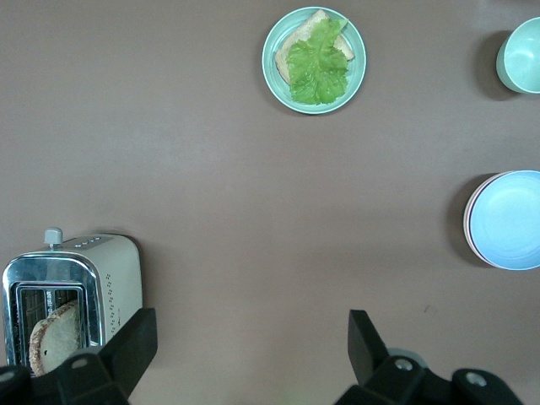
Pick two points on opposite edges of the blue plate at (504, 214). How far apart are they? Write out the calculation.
Actual span ~ 19.1 cm
Edges: (504, 174), (504, 268)
Span in pixels = 268 - 174 = 94 px
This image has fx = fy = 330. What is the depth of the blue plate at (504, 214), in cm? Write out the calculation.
Distance = focal length * actual span / span in pixels = 330 * 19.1 / 94 = 67.1 cm
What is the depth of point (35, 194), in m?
0.657
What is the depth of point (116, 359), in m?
0.115
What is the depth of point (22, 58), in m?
0.636
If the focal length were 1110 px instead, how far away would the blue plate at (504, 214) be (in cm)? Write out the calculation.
Distance = focal length * actual span / span in pixels = 1110 * 19.1 / 94 = 225.5 cm
